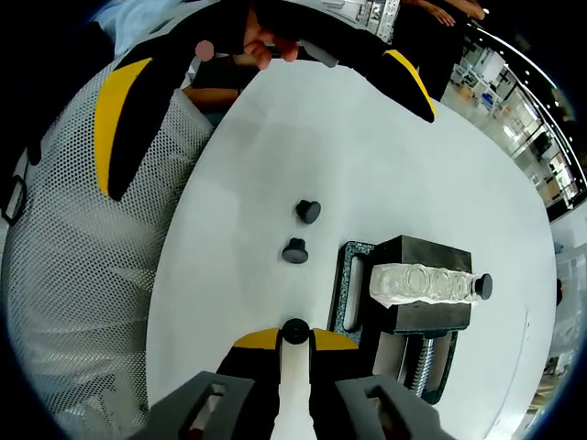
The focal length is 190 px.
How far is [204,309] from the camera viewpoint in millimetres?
132

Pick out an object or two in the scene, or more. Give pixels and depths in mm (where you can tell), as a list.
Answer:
- black vise [417,316]: 97 mm
- dark rubber stopper [294,330]: 111 mm
- end vial [482,286]

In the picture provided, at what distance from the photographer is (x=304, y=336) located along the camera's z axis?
110mm

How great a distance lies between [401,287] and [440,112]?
402 millimetres

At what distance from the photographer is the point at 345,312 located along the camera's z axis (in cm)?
13.3

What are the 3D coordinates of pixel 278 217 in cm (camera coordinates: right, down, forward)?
(-1.5, -1.3, 16.0)

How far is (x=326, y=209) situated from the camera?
165 mm

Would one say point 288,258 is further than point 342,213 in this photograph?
No

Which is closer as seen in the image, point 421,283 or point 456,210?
point 421,283

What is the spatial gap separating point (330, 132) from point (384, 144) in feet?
0.223

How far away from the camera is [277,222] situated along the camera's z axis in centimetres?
15.9

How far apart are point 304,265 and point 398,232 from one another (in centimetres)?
9.2

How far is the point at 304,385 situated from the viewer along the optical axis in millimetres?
117

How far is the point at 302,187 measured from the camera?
171mm

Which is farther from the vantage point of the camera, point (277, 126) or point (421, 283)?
point (277, 126)

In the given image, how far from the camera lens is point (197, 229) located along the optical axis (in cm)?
15.3

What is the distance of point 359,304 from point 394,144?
19.3 centimetres

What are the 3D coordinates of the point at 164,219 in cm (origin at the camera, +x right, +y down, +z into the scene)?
(-14.0, -1.4, 17.2)
